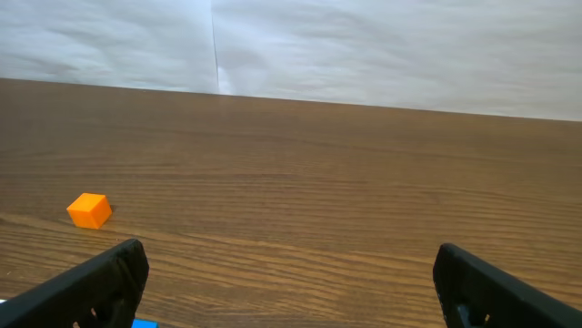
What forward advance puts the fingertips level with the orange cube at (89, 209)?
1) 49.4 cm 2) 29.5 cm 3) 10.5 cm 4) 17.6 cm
4
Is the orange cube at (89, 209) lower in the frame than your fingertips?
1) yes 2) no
2
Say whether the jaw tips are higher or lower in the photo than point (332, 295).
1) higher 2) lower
1
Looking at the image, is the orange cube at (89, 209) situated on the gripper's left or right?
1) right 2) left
2
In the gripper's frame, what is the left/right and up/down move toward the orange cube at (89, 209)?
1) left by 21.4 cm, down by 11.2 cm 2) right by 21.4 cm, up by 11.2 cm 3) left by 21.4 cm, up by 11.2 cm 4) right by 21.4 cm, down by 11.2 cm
1
